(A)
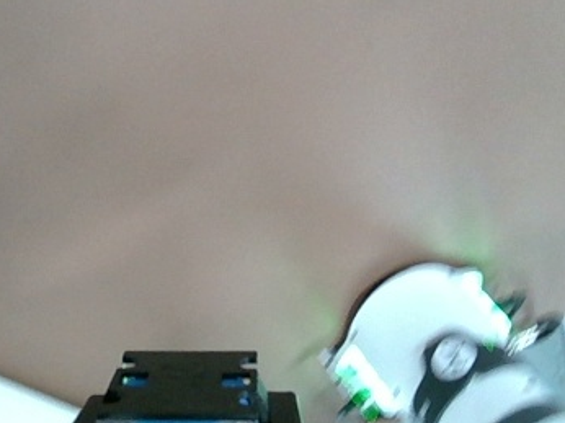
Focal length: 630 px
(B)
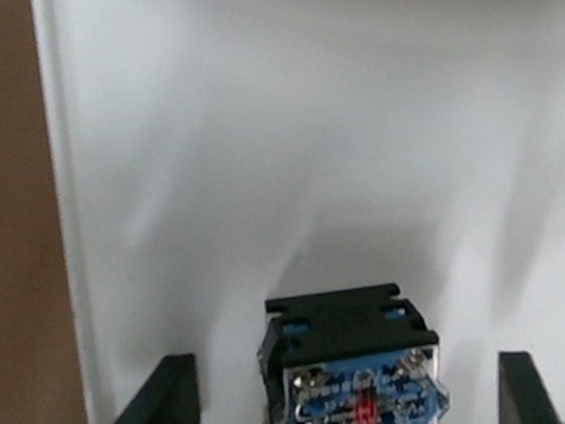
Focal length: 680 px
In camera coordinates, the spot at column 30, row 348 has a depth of 0.32 m.
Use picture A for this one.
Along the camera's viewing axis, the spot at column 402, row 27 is 0.53 m out.
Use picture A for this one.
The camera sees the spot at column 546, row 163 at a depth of 0.69 m.
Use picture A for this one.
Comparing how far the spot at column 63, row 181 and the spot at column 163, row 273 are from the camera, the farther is the spot at column 163, row 273.
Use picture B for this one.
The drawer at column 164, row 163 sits 0.15 m from the camera.
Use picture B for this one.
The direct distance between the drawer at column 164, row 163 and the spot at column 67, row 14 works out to 0.04 m.
